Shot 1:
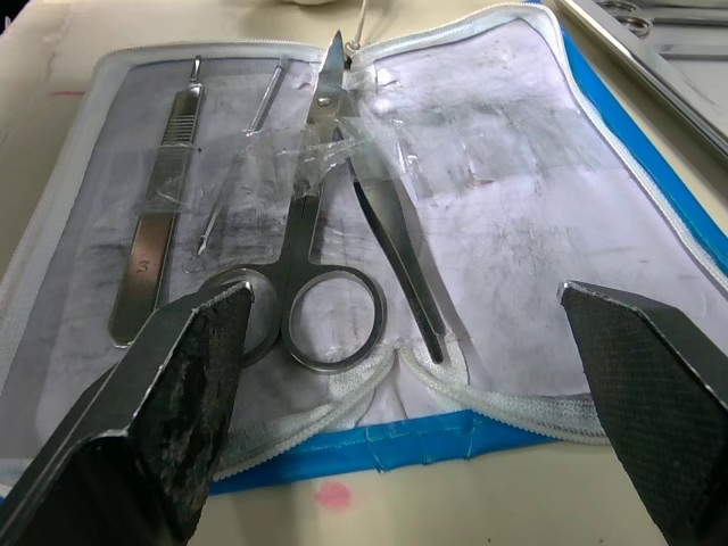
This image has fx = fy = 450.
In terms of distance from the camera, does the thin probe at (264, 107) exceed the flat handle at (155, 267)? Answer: yep
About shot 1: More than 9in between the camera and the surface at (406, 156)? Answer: nope
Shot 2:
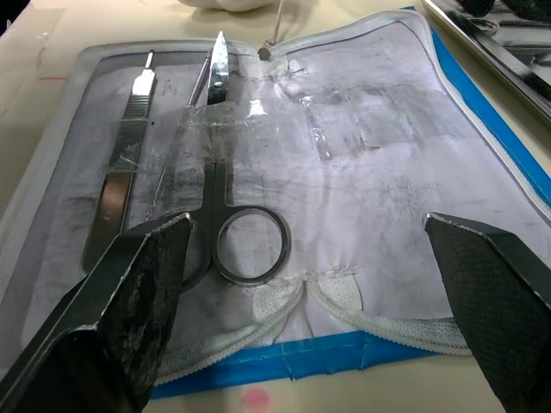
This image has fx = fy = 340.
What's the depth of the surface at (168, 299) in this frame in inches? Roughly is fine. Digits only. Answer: 3
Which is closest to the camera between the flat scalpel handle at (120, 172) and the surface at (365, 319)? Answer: surface at (365, 319)
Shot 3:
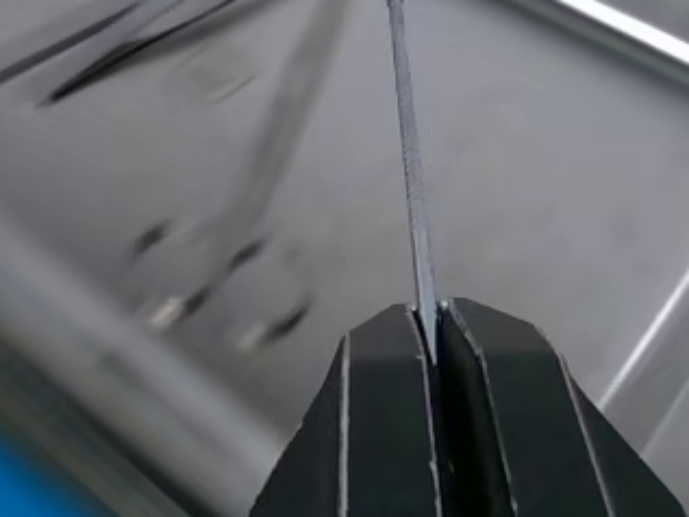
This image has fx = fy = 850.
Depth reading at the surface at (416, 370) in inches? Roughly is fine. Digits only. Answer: 3
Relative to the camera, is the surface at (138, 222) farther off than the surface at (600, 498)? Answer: yep
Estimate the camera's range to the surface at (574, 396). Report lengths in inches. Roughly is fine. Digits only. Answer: 3
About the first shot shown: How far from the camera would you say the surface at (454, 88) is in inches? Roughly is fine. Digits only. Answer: 6
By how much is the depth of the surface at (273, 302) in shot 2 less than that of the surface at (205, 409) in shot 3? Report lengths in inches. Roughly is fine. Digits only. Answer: 3
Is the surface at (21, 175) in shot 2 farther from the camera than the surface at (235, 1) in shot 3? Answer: nope
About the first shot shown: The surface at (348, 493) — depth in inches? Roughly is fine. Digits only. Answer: 3
